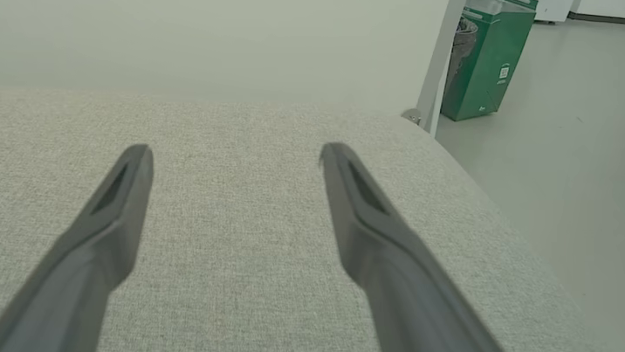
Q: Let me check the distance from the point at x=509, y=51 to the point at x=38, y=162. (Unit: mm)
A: My estimate is 1435 millimetres.
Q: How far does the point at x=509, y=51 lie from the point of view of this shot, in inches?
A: It's 55.9 inches away.
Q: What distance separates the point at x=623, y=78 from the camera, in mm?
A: I'd estimate 2118 millimetres.
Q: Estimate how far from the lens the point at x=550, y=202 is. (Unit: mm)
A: Roughly 1230 millimetres.
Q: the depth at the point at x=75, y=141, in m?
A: It's about 0.322 metres away.
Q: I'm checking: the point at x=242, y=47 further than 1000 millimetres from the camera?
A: No.
